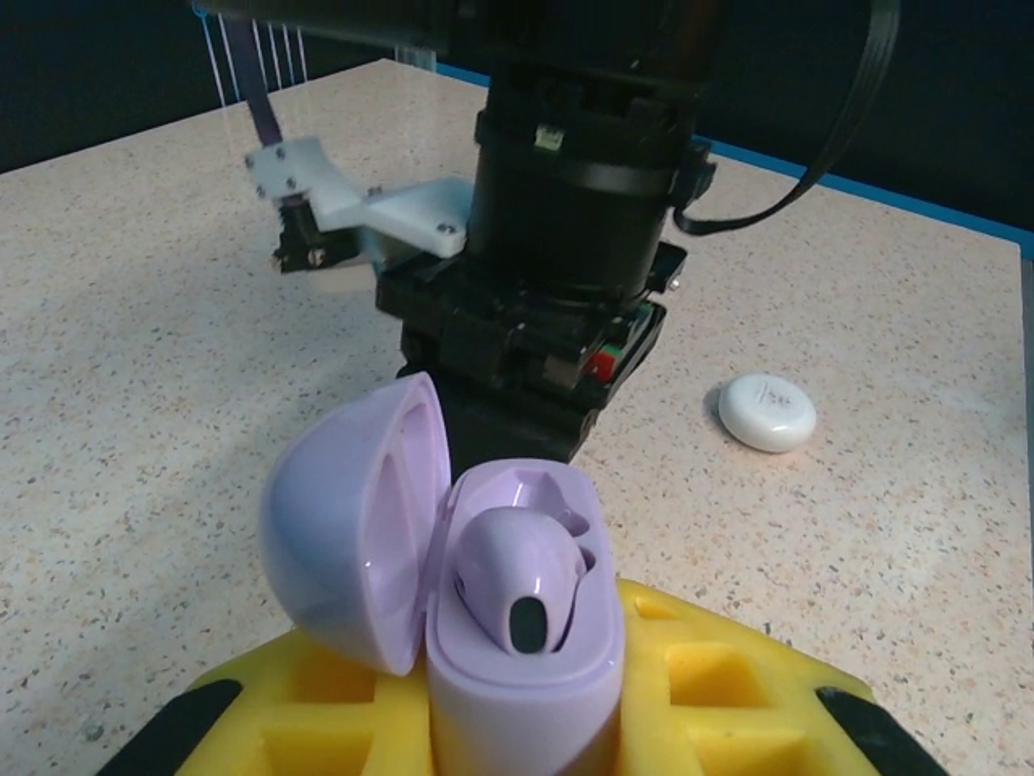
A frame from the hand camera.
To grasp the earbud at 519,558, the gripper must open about 13mm.
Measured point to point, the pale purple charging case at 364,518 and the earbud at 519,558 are 15mm apart.
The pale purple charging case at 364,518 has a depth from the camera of 57mm.
